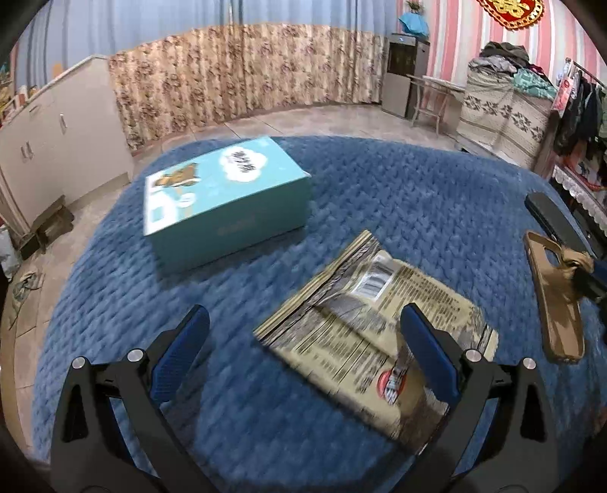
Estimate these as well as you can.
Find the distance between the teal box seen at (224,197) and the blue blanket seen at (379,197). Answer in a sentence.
The real-world distance between the teal box seen at (224,197) and the blue blanket seen at (379,197) is approximately 5.3 inches.

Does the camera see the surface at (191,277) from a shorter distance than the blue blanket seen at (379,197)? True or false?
True.

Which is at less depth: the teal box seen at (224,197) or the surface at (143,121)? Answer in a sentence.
Looking at the teal box seen at (224,197) and the surface at (143,121), the camera sits closer to the teal box seen at (224,197).

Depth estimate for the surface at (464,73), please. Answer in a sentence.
The surface at (464,73) sits 58.4 inches from the camera.

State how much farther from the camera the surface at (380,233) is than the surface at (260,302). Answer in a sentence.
The additional distance from the camera to the surface at (380,233), beyond the surface at (260,302), is 1.5 inches.

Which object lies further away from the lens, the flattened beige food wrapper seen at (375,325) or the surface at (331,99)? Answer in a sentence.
Checking the flattened beige food wrapper seen at (375,325) against the surface at (331,99), the farther from the camera turns out to be the surface at (331,99).

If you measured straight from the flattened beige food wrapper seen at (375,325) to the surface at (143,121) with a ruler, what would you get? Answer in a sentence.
Measured point to point, the flattened beige food wrapper seen at (375,325) and the surface at (143,121) are 85.9 inches apart.

